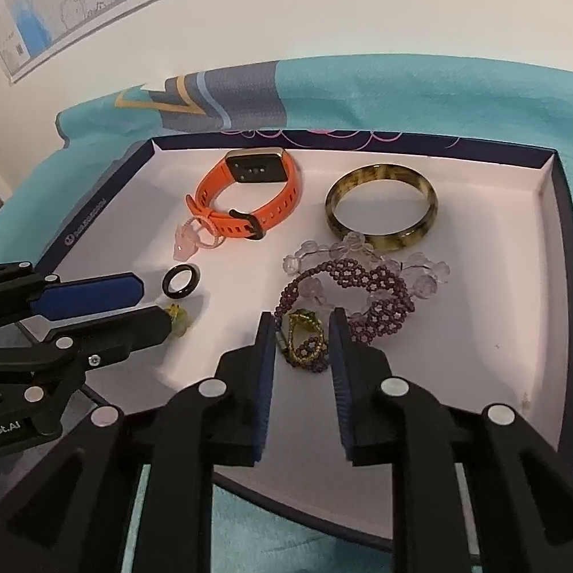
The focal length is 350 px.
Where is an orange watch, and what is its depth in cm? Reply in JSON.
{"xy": [257, 164], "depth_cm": 22.1}
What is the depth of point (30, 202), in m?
0.35
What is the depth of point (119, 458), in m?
0.06
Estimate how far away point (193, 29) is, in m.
0.29
